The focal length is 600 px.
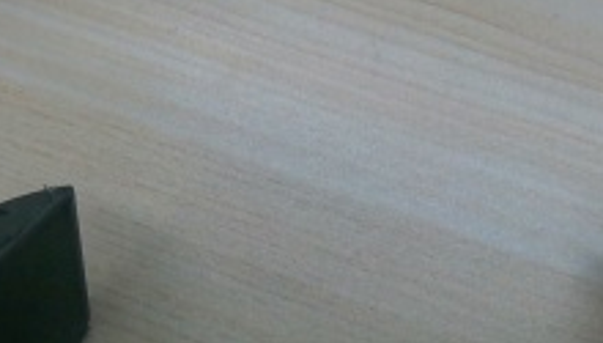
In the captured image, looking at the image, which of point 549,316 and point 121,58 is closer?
point 549,316

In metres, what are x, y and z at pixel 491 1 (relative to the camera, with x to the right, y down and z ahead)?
(0.041, -0.036, 0.126)

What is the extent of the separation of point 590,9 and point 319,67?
0.196ft

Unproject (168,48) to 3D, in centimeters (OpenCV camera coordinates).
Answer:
(-2.7, -2.5, 12.3)

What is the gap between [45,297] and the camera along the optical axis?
72 millimetres

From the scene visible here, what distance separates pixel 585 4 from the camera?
0.125m

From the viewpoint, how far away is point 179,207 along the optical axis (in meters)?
0.107

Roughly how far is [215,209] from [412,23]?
5.7 centimetres

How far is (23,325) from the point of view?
0.068 meters

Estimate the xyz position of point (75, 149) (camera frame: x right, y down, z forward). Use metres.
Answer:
(-0.042, -0.004, 0.113)

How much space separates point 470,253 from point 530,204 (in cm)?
1.5

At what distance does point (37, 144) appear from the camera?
0.113 metres

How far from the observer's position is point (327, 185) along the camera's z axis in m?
0.108

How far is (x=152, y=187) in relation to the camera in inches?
4.28

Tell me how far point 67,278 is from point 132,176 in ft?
0.116

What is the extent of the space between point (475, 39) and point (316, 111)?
0.121ft

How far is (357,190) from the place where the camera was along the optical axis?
107 millimetres

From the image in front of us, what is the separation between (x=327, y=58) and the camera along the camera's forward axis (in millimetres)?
120

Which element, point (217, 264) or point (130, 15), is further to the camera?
point (130, 15)

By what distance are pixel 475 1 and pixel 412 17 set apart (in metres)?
0.015
